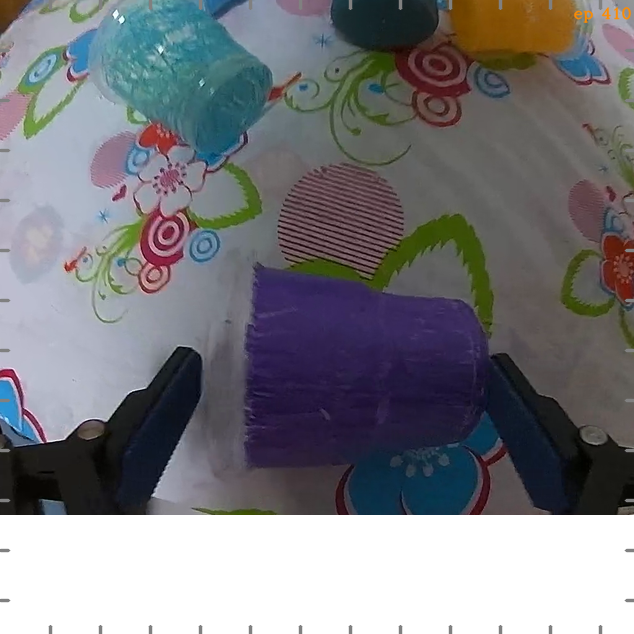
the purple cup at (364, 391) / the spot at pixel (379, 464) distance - 7.1 cm
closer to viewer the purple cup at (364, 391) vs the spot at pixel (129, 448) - The spot at pixel (129, 448)
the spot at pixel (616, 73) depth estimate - 21.2 cm
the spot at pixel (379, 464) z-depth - 13.8 cm
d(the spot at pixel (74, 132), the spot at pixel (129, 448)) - 21.9 cm
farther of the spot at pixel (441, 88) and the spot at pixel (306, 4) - The spot at pixel (306, 4)
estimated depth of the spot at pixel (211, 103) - 15.2 cm
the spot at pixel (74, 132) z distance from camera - 20.5 cm
